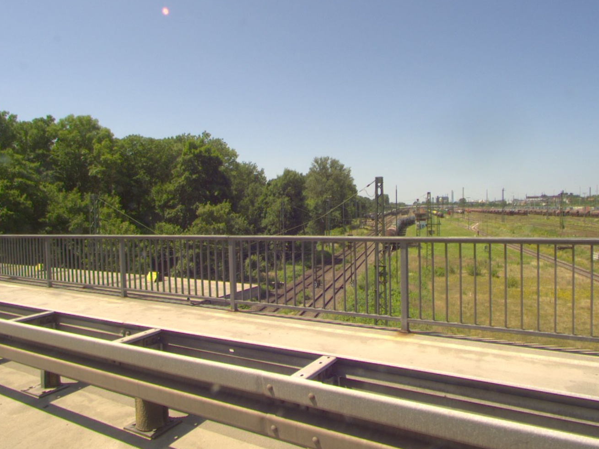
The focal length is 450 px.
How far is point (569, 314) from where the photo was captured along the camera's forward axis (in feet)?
130

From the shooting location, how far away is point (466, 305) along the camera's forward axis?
144ft

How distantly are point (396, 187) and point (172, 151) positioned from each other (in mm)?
40653

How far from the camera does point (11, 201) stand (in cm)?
4099

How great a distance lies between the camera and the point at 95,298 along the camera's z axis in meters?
7.30

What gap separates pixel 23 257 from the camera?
29.8 ft

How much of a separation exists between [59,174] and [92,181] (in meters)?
8.20

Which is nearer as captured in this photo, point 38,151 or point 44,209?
point 44,209

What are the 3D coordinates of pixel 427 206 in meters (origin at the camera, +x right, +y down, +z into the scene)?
(17.81, -2.42, 63.68)

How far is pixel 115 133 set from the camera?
2675 inches

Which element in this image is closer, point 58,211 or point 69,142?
point 58,211

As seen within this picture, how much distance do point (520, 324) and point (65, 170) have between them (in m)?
57.6

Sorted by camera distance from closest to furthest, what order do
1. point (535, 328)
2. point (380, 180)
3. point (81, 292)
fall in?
1. point (81, 292)
2. point (380, 180)
3. point (535, 328)

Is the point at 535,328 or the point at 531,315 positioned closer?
the point at 535,328

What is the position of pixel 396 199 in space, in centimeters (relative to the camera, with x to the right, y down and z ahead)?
(1135, -289, 5325)

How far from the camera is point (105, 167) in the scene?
59447 mm

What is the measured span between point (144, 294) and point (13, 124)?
64.7 metres

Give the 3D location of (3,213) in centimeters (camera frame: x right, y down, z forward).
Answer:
(-2654, -97, 3930)

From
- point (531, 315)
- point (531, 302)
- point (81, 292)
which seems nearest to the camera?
point (81, 292)

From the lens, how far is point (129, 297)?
23.6ft

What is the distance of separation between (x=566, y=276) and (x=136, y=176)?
63.1m

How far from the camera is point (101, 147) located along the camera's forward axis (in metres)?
59.7

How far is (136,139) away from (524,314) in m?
60.0
